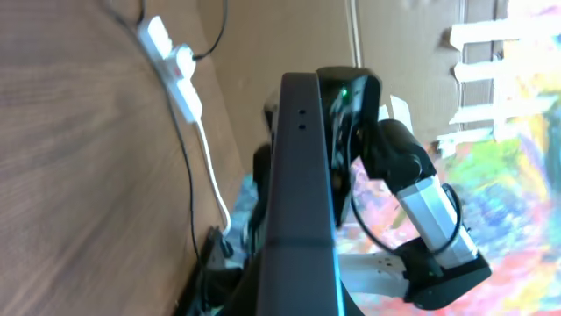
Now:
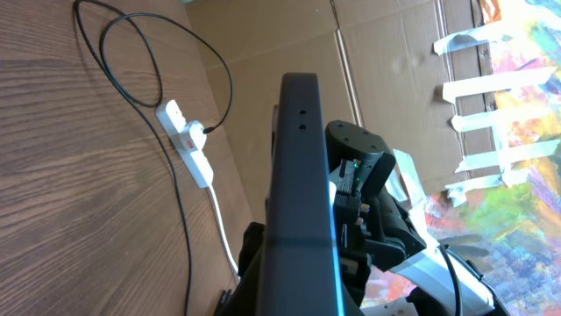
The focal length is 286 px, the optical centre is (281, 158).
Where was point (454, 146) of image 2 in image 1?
[453, 96]
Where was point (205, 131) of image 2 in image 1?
[194, 57]
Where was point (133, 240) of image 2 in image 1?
[115, 170]
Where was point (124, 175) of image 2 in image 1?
[101, 97]
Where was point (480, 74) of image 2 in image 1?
[494, 16]
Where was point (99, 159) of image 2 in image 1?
[70, 75]
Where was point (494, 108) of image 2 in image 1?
[501, 57]
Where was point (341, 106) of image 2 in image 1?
[341, 45]
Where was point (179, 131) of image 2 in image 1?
[164, 57]
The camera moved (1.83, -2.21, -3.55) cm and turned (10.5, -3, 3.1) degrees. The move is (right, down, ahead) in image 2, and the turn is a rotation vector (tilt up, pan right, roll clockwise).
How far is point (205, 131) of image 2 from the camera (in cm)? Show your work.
In image 1: (194, 57)
Lens distortion: small
Corrected for the turn = (194, 57) rotated by (-10.5, 3, -3.1) degrees = (210, 118)
Disparity in y = 118 - 131 = -13 px
Pixels from centre = 118 - 158 = -40 px
Depth = (focal length * move down - pixels from centre * move ahead) / disparity = (286 * (-2.21) - (-40) * (-3.55)) / (-13) = (-632.06 - 142) / (-13) = -774.06 / (-13) = 59.5 cm
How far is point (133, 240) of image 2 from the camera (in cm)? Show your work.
In image 1: (115, 170)
Lens distortion: small
Corrected for the turn = (115, 170) rotated by (-10.5, 3, -3.1) degrees = (133, 231)
Disparity in y = 231 - 240 = -9 px, too small to triangulate
Depth by eye ~ 40.0 cm
